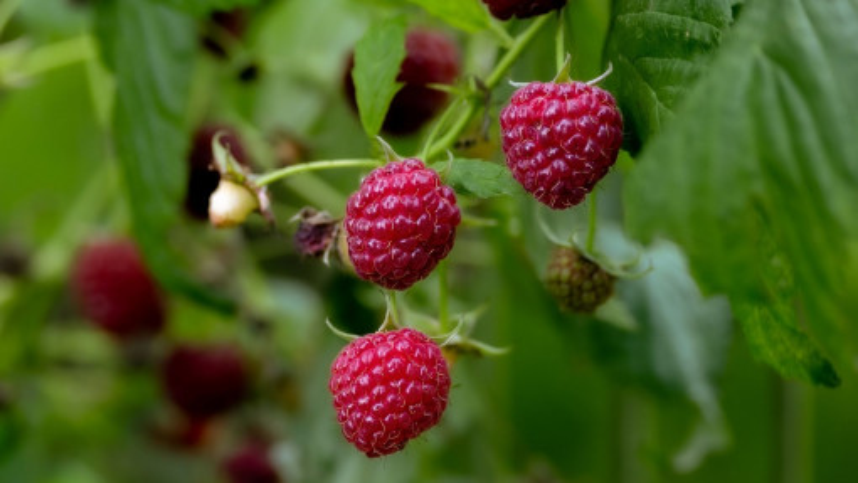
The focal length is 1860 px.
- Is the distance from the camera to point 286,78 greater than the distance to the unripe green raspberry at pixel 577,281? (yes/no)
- yes
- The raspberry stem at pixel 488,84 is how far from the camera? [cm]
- around 29.8 cm
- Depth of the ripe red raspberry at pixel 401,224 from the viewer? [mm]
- around 265 mm
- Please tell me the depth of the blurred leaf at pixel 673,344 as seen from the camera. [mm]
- around 419 mm
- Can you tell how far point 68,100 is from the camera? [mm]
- around 555 mm
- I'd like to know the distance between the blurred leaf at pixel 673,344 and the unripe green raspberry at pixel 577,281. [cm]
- around 12.2 cm
